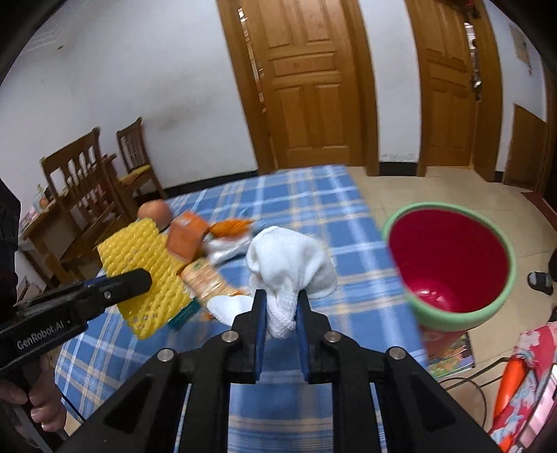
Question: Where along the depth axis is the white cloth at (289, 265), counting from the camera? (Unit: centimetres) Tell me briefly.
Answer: Approximately 10.3 centimetres.

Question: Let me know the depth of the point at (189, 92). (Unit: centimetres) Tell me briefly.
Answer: Around 127.1 centimetres.

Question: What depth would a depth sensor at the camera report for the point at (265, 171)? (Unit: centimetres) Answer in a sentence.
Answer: I'd estimate 172.0 centimetres.

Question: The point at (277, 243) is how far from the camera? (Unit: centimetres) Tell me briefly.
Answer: Looks like 10.7 centimetres.

